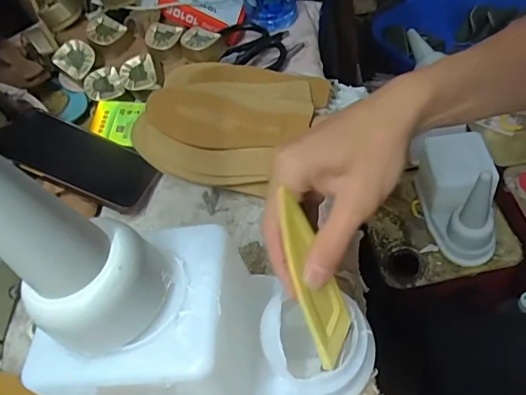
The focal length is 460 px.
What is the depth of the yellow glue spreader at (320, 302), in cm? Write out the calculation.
Edge pixels: (279, 189), (340, 357)
Real span ≈ 11.6 cm
Span in pixels = √((340 − 279)² + (357 − 189)²) = 179 px
Depth = focal length × real span ÷ span in pixels = 460 × 11.6 ÷ 179 = 29.8 cm
